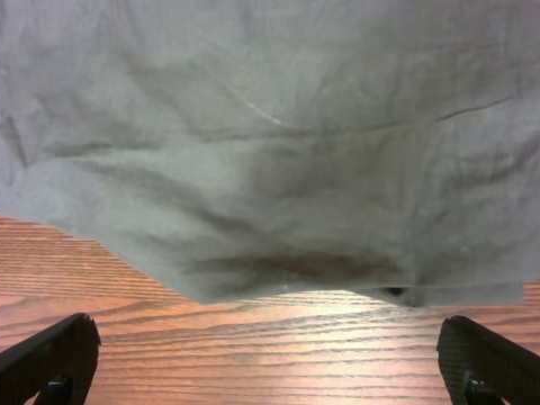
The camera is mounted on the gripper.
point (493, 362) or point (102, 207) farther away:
point (102, 207)
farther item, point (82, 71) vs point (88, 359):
point (82, 71)
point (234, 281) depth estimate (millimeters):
225
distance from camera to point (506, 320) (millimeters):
197
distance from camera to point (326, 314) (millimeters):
220
